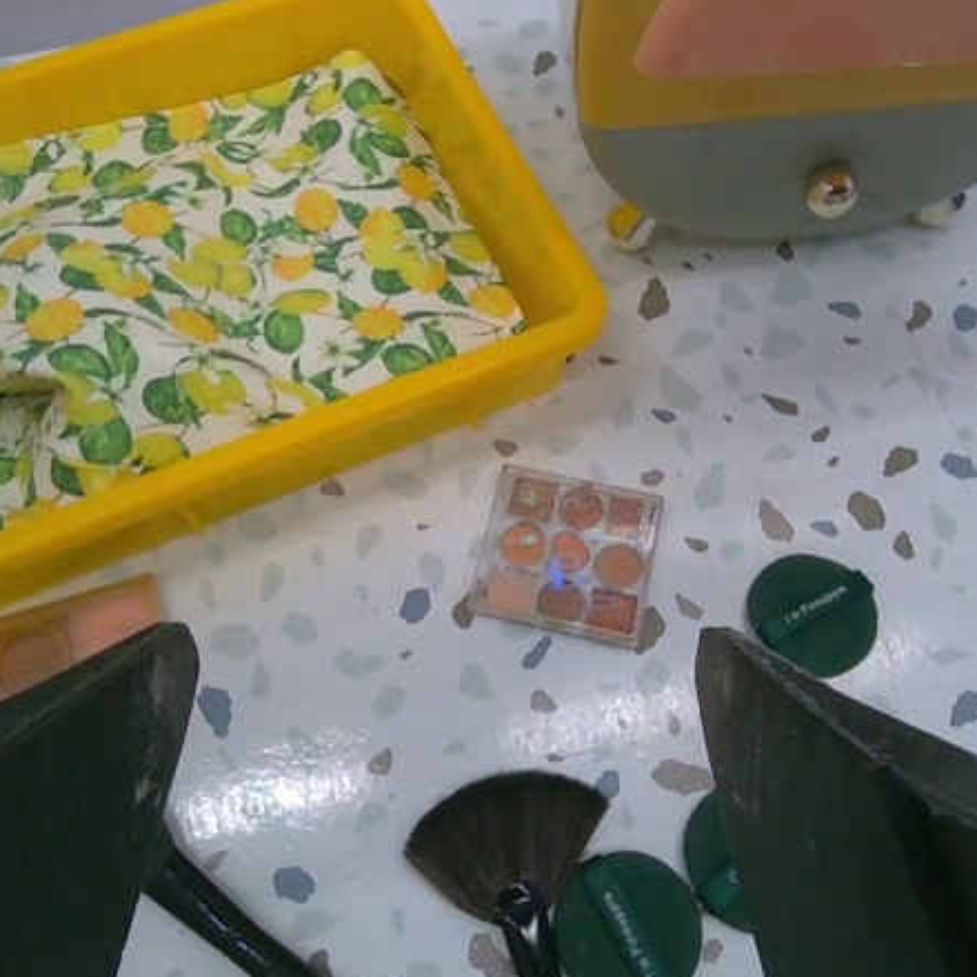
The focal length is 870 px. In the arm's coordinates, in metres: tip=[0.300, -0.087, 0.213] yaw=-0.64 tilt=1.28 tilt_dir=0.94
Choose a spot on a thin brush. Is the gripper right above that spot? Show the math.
Thin brush: at (505, 840)
Going straight down, the gripper lands at: (483, 787)
Offset right in the image ≈ 0.008 m
Offset up in the image ≈ -0.019 m
Image right, in the arm's axes = (cos(yaw), sin(yaw)) = (cos(-0.64), sin(-0.64)) = (0.802, -0.597)
Image up, in the arm's axes = (-sin(yaw), cos(yaw)) = (0.597, 0.802)
Move = offset right × image right + offset up × image up = 0.008 × (0.802, -0.597) + (-0.019) × (0.597, 0.802) = (-0.005, -0.020) m
New position = tip + move = (0.300, -0.087) + (-0.005, -0.020) = (0.295, -0.107) m
Length of the move = √((-0.005)² + (-0.020)²) = 0.021 m
Lined up (within 0.02 m)? 0.021 ≥ 0.02, so no
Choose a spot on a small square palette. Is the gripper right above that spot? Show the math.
Small square palette: at (569, 545)
Going straight down, the gripper lands at: (483, 787)
Offset right in the image ≈ 0.036 m
Offset up in the image ≈ 0.095 m
Image right, in the arm's axes = (cos(yaw), sin(yaw)) = (cos(-0.64), sin(-0.64)) = (0.802, -0.597)
Image up, in the arm's axes = (-sin(yaw), cos(yaw)) = (0.597, 0.802)
Move = offset right × image right + offset up × image up = 0.036 × (0.802, -0.597) + 0.095 × (0.597, 0.802) = (0.086, 0.055) m
New position = tip + move = (0.300, -0.087) + (0.086, 0.055) = (0.386, -0.032) m
Length of the move = √(0.086² + 0.055²) = 0.102 m
Lined up (within 0.02 m)? 0.102 ≥ 0.02, so no
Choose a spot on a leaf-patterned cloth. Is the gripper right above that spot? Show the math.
Leaf-patterned cloth: at (16, 327)
Going straight down, the gripper lands at: (483, 787)
Offset right in the image ≈ -0.178 m
Offset up in the image ≈ 0.162 m
Image right, in the arm's axes = (cos(yaw), sin(yaw)) = (cos(-0.64), sin(-0.64)) = (0.802, -0.597)
Image up, in the arm's axes = (-sin(yaw), cos(yaw)) = (0.597, 0.802)
Move = offset right × image right + offset up × image up = -0.178 × (0.802, -0.597) + 0.162 × (0.597, 0.802) = (-0.046, 0.236) m
New position = tip + move = (0.300, -0.087) + (-0.046, 0.236) = (0.254, 0.149) m
Length of the move = √((-0.046)² + 0.236²) = 0.240 m
Lined up (within 0.02 m)? 0.240 ≥ 0.02, so no
